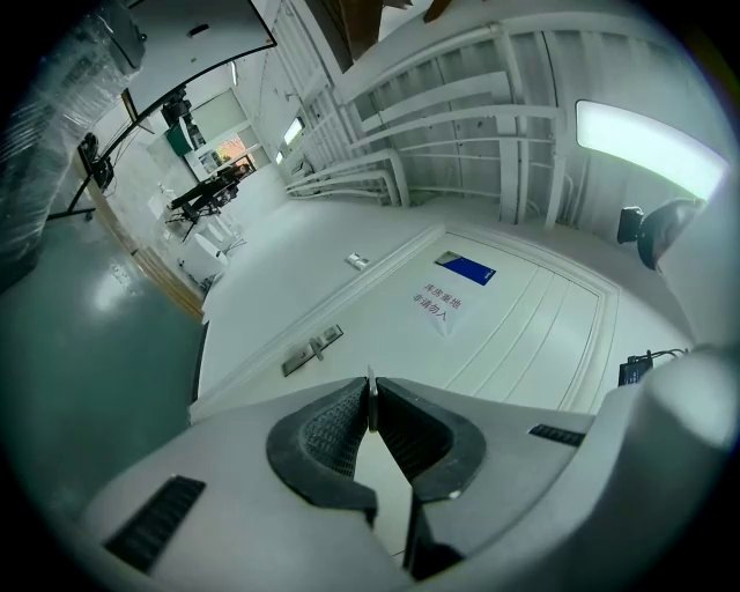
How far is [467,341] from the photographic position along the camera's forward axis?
55.7cm

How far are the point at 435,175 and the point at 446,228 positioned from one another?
2.475 ft

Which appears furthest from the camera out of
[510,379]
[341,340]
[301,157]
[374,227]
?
[301,157]

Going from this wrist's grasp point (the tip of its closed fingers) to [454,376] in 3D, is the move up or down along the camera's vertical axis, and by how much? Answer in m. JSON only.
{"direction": "down", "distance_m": 0.210}

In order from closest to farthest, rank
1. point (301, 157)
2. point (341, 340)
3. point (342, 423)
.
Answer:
point (342, 423)
point (341, 340)
point (301, 157)

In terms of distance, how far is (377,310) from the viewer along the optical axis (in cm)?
79.9

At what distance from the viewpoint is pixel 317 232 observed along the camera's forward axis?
1816 millimetres

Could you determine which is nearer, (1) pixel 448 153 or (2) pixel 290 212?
(1) pixel 448 153

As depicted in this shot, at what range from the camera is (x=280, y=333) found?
0.89 meters

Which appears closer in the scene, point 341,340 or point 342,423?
point 342,423

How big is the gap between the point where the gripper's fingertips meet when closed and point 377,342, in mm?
593

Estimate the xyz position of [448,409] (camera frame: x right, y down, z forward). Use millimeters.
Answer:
(34, 50, 63)

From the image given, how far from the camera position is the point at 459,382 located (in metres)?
0.48

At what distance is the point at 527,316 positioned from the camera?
519 millimetres

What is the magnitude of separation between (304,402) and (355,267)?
104.2 centimetres

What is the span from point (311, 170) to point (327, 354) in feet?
13.63

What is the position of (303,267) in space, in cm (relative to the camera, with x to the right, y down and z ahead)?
(-52.7, -21.3, 135.4)

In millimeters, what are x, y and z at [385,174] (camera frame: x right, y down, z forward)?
(153, -1100, 1414)

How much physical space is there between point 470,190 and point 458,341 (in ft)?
3.58

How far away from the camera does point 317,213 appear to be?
8.141ft

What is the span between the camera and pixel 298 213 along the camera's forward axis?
10.009 ft

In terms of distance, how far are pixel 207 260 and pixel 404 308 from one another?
2.83 m

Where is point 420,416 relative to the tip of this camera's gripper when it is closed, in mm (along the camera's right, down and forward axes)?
(14, 0, -44)

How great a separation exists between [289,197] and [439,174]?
5182 mm

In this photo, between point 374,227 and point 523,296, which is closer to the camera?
point 523,296

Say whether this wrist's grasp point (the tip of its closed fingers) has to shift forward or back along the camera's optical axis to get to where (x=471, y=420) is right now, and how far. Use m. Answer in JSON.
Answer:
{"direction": "back", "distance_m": 0.056}

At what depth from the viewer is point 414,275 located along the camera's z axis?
0.87m
